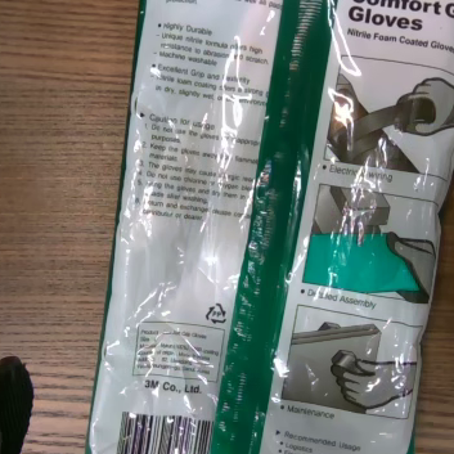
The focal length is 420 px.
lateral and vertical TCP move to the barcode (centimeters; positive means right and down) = -3, +8
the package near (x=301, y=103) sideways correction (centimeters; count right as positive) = +2
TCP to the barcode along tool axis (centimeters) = 4
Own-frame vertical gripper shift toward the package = up
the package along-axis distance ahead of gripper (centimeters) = 9
